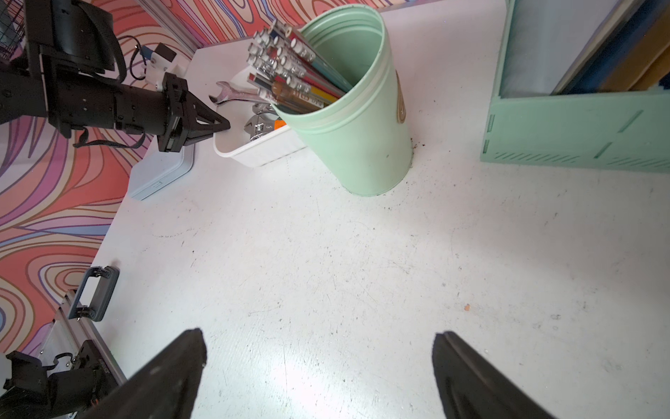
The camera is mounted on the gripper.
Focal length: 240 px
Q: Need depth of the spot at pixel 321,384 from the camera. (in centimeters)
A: approximately 26.8 cm
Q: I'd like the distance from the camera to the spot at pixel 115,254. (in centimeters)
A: approximately 53.3 cm
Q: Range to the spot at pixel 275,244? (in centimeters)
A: approximately 35.2 cm
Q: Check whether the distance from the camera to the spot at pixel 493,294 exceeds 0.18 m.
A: yes
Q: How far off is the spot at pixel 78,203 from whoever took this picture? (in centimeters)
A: approximately 56.1 cm
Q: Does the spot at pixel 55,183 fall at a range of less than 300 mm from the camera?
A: no
